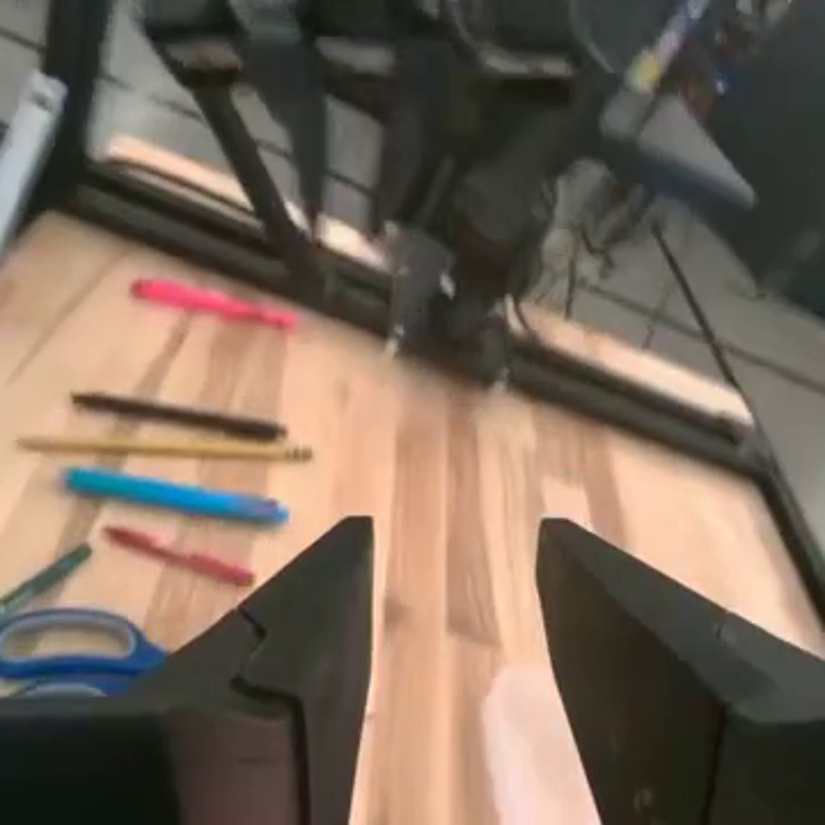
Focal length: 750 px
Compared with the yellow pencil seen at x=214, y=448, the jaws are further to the right in the image.
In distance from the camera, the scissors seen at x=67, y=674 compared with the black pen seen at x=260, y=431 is closer.
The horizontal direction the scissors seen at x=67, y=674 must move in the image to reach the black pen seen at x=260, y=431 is right.
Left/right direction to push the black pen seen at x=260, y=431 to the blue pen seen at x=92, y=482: left.
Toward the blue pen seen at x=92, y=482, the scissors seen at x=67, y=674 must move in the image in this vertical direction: up.
